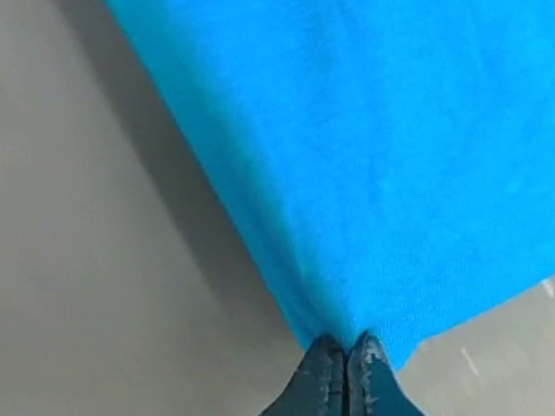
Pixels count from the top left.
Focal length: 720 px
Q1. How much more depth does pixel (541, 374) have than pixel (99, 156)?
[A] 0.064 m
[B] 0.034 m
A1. [B] 0.034 m

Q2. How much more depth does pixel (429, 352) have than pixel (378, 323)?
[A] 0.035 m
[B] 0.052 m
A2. [A] 0.035 m

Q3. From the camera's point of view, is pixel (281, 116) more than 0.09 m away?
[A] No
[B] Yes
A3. [B] Yes

